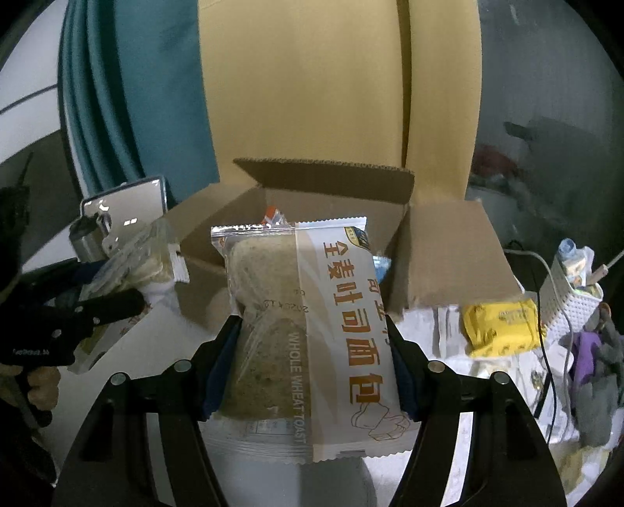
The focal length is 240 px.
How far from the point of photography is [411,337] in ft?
0.984

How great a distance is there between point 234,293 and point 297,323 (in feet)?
0.126

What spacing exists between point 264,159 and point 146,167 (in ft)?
1.062

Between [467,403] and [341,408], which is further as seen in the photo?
[341,408]

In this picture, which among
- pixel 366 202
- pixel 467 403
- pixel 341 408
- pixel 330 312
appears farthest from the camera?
pixel 366 202

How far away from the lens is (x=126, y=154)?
406 millimetres

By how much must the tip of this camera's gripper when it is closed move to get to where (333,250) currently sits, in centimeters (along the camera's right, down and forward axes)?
(1.2, -3.9, 0.0)

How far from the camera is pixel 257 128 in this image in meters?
0.348

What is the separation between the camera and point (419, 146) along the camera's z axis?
0.908 feet

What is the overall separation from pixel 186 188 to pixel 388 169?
1.394ft

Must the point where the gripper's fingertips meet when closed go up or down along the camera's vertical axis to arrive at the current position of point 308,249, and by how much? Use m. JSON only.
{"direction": "up", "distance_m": 0.040}

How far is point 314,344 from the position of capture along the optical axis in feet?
0.324

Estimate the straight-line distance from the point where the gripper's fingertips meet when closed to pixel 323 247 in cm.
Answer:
4.1

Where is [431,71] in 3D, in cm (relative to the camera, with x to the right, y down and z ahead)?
(14.7, -21.9, 19.6)

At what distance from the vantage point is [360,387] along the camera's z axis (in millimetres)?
86

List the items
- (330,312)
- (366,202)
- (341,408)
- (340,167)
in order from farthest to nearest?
(366,202), (340,167), (330,312), (341,408)

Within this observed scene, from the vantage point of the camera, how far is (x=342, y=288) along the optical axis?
115 millimetres

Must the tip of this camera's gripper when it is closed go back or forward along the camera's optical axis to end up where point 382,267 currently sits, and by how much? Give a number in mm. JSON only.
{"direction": "forward", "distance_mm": 197}

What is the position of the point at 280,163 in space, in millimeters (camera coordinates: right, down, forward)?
(-38, -125, 313)

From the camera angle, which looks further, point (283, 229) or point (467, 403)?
point (283, 229)

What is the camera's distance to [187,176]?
1.500 ft

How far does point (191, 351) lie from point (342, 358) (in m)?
0.278

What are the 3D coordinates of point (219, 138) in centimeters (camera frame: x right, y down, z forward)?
(-16.1, -21.2, 37.8)

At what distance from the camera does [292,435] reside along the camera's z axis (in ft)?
0.253

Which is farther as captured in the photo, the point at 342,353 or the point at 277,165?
the point at 277,165

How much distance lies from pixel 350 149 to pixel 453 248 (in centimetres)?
20.8

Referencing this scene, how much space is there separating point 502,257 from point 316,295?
21.4cm
